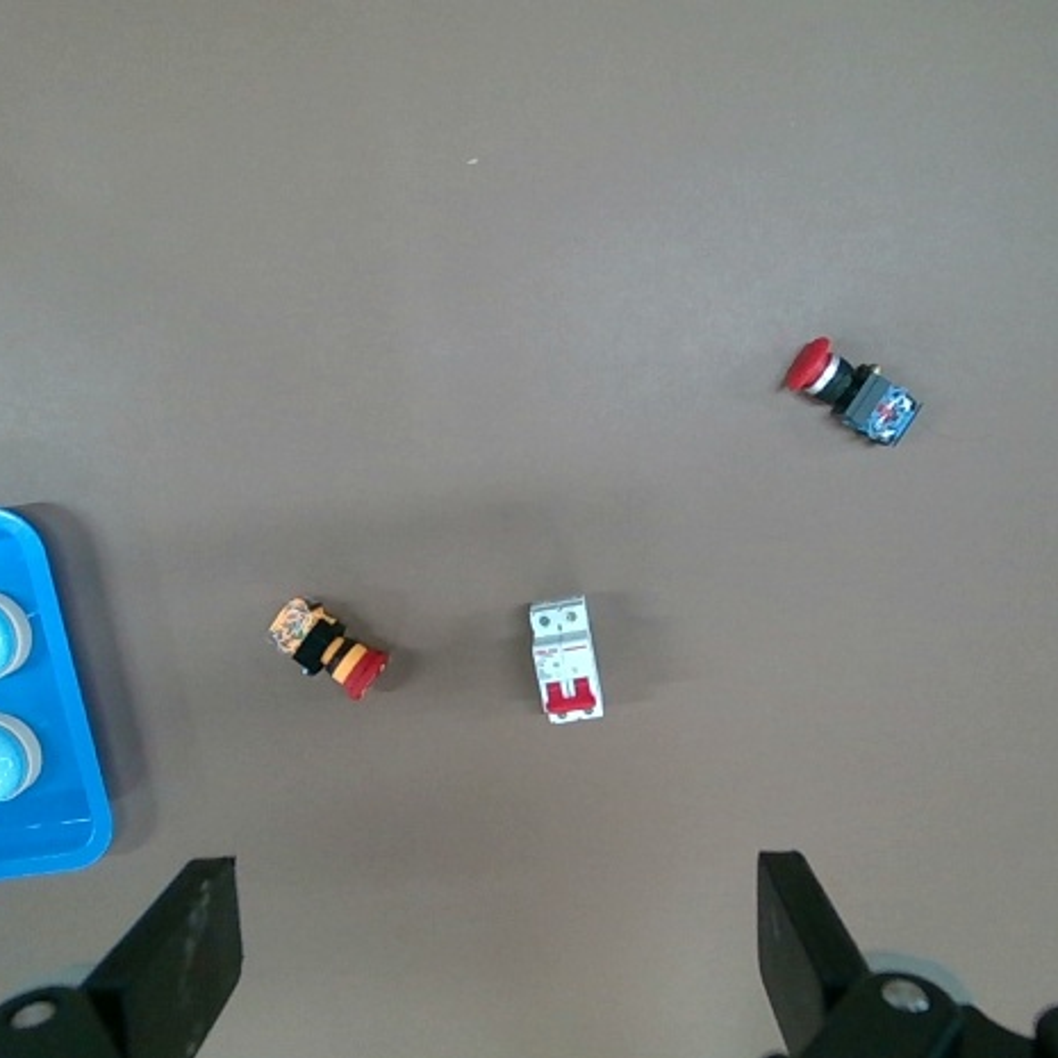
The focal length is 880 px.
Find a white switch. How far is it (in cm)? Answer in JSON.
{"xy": [565, 663], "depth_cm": 55.0}
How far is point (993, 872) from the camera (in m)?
0.63
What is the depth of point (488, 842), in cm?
64.3
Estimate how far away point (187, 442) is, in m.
0.60
